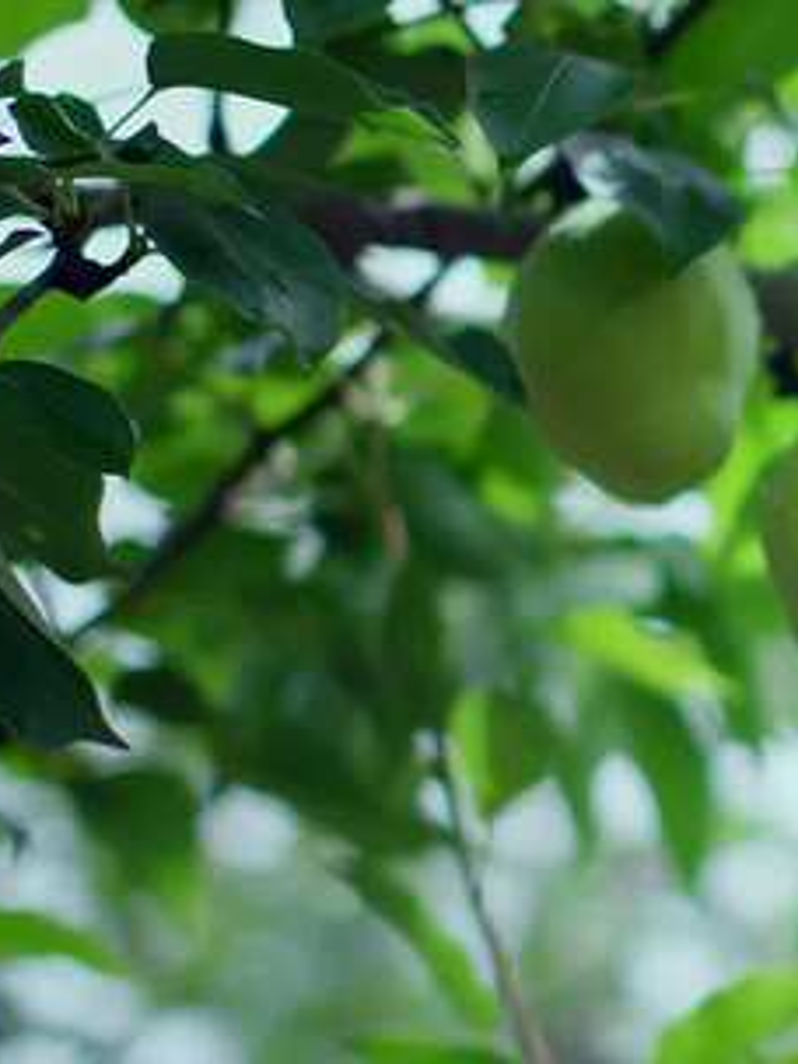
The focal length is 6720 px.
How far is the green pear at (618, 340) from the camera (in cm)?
158.0
